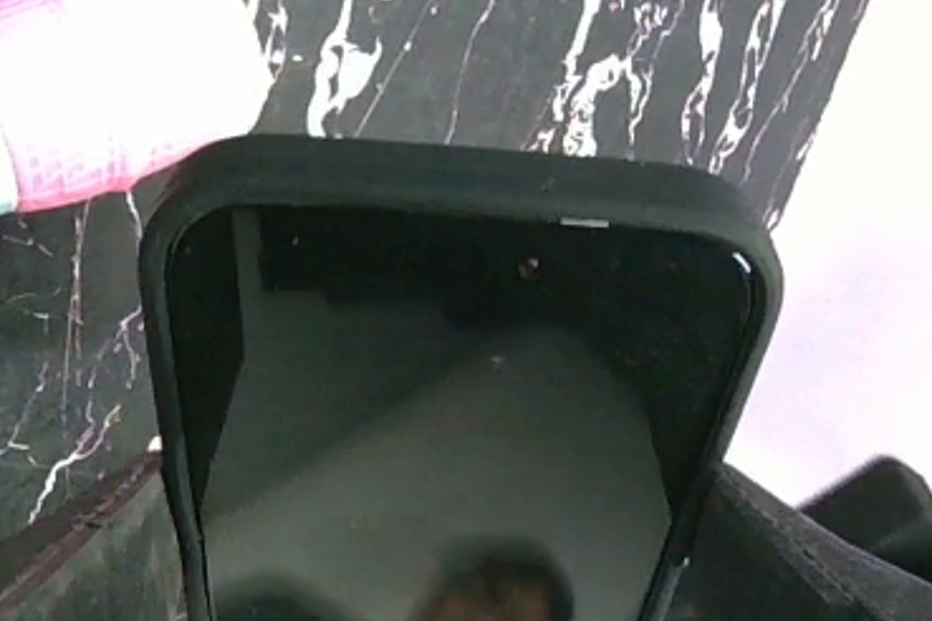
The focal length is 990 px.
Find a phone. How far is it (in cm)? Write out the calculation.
Position in the image: (450, 372)
Endpoints: (167, 475), (708, 475)
Apparent size = 708 - 167 = 541 px
Actual size ~ 7.3 cm
Depth = focal length * actual size / apparent size = 990 * 7.3 / 541 = 13.4 cm
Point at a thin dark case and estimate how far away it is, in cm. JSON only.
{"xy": [258, 170], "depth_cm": 11.2}
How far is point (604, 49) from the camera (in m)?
0.388
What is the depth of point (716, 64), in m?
0.461
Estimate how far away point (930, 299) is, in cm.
58.5
